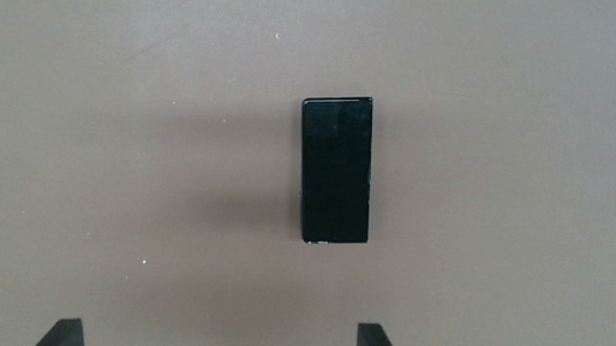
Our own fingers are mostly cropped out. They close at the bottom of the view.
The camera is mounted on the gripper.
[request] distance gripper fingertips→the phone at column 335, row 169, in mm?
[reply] 339
